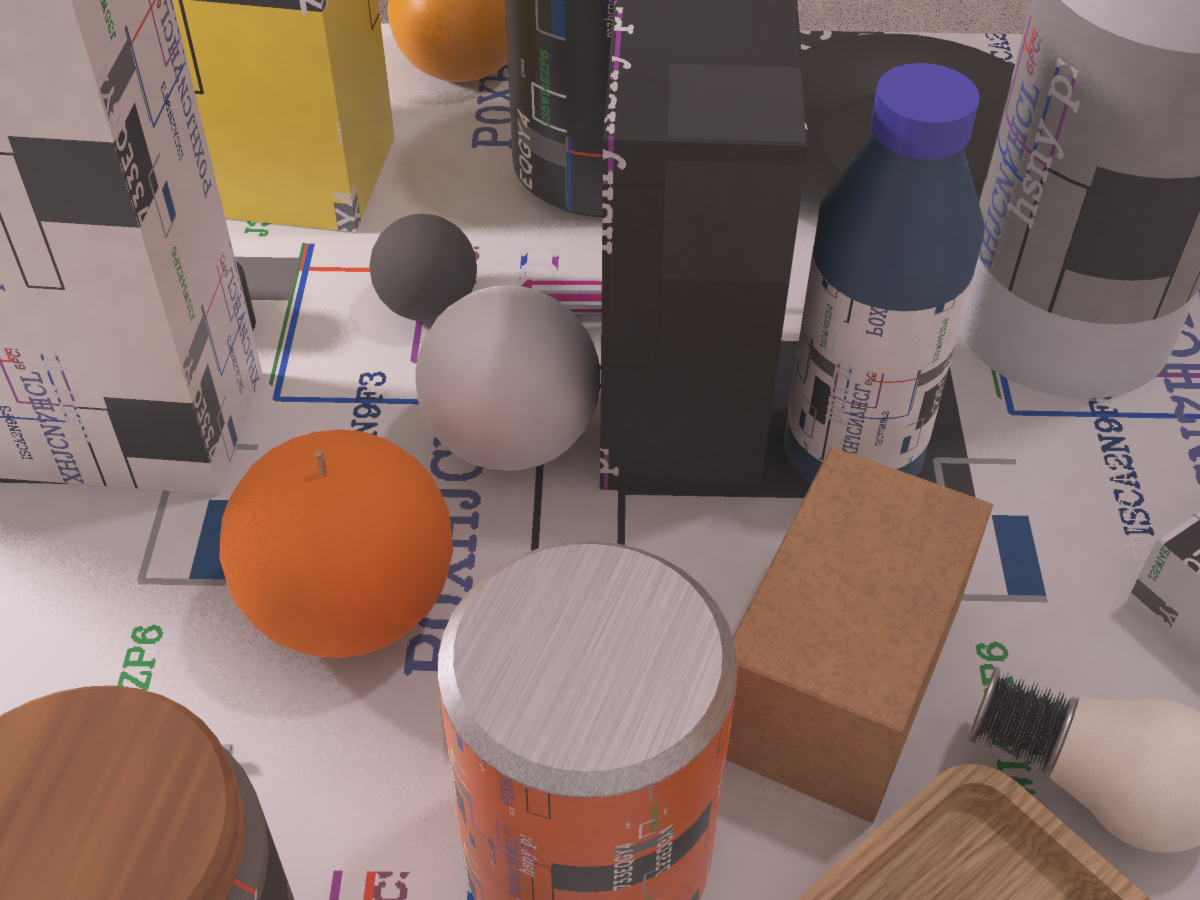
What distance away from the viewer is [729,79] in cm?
43.0

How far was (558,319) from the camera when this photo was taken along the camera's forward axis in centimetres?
50.1

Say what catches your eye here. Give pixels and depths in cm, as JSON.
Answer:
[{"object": "bulb", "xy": [1107, 757], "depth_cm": 41.8}, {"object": "bottle", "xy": [889, 279], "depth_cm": 44.8}]

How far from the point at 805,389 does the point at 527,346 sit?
9.9 cm

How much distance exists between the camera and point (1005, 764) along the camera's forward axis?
1.498 ft

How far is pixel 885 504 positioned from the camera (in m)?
0.45

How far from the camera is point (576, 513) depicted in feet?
1.72

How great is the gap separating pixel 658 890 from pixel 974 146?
0.41 m

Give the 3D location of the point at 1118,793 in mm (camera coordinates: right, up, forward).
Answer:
(149, -99, 415)

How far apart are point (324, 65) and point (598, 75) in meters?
0.11

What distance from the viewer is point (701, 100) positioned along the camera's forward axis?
1.388 feet

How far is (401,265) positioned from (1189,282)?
11.59 inches

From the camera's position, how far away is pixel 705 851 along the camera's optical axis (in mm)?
396

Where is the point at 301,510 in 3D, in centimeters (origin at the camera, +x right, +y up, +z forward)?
(-9.0, -1.8, 43.7)

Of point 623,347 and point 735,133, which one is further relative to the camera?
point 623,347

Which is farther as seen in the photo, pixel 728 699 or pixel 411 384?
pixel 411 384

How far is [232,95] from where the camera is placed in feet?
1.90
